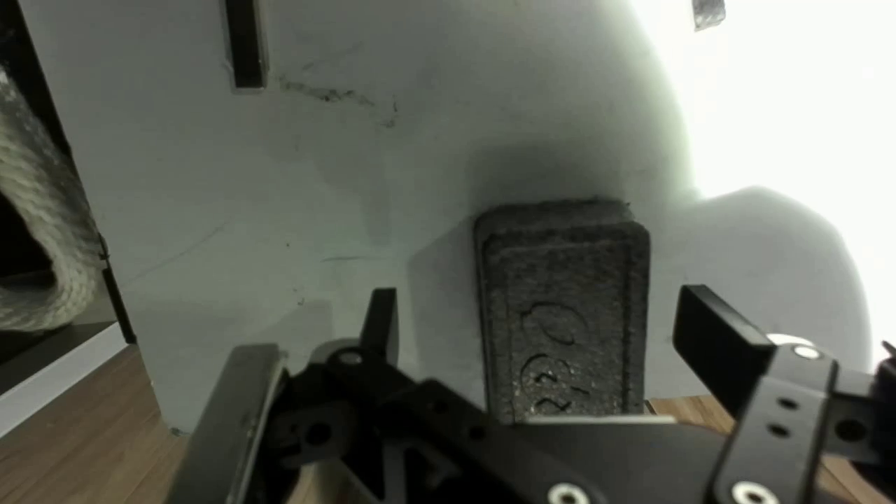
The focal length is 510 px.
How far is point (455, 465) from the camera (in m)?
0.079
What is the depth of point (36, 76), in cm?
19.9
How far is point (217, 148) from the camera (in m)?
0.179
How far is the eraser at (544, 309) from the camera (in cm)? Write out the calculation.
Real size ≈ 5.0 cm
Edge pixels: (479, 314), (647, 303)
Apparent size = √((647 − 479)² + (314 − 303)²) = 168 px
Depth = focal length × real size / apparent size = 510 × 5.0 / 168 = 15.2 cm
